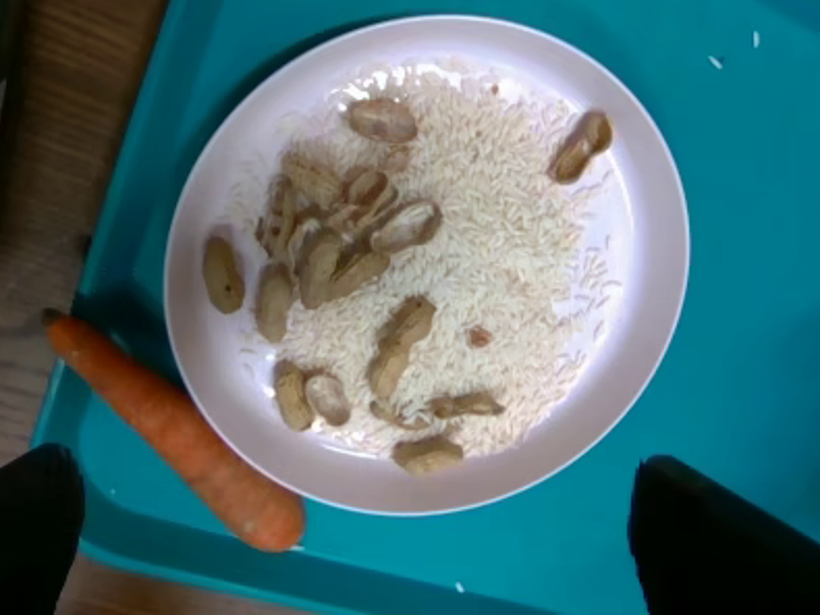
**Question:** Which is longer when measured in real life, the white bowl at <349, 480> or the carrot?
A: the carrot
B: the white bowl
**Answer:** B

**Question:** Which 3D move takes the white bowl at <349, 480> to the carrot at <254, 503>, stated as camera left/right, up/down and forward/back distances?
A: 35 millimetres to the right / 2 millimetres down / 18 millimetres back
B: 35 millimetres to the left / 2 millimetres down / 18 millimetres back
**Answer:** B

